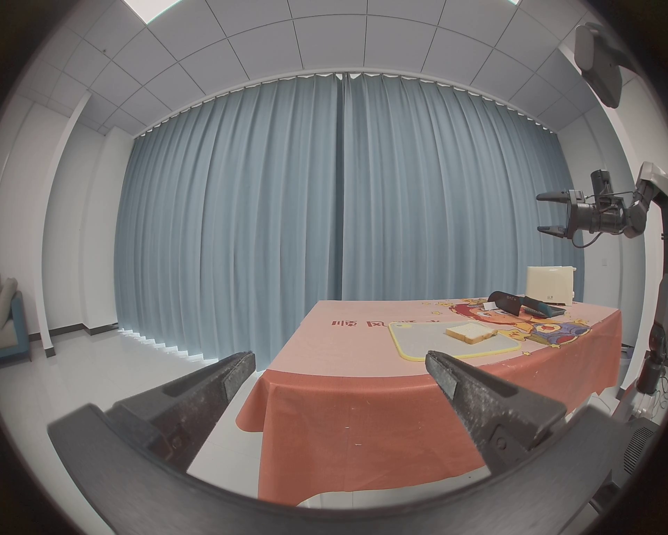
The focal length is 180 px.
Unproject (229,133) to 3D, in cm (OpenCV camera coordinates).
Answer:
(-99.3, -126.4, 134.2)

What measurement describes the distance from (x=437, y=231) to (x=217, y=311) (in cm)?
187.3

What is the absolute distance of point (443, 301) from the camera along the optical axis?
71.6 cm

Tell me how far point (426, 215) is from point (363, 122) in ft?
3.083

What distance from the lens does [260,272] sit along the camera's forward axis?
1338mm

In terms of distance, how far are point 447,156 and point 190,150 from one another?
248.1 centimetres

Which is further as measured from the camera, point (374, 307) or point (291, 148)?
point (291, 148)

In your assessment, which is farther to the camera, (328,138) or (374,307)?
(328,138)

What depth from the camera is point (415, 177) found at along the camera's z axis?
1.261m

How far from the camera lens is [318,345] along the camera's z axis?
33.2 centimetres

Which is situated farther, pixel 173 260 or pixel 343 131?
pixel 173 260

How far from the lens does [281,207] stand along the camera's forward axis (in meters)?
1.286

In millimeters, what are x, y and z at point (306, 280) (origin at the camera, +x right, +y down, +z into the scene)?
(-192, 100, 1278)

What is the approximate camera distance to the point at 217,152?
135.9cm

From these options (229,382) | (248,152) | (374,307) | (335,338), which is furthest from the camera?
(248,152)

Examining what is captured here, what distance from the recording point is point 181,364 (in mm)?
1203

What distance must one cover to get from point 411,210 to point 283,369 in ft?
4.403

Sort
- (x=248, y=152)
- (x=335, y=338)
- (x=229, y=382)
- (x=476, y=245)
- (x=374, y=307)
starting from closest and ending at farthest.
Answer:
1. (x=229, y=382)
2. (x=335, y=338)
3. (x=374, y=307)
4. (x=476, y=245)
5. (x=248, y=152)

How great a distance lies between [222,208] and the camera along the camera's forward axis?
1.347 meters

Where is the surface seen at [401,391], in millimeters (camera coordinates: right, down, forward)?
(86, 159, 194)

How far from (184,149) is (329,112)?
1.568 meters

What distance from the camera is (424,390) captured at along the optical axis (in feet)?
0.625

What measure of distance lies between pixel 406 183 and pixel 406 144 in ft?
1.228
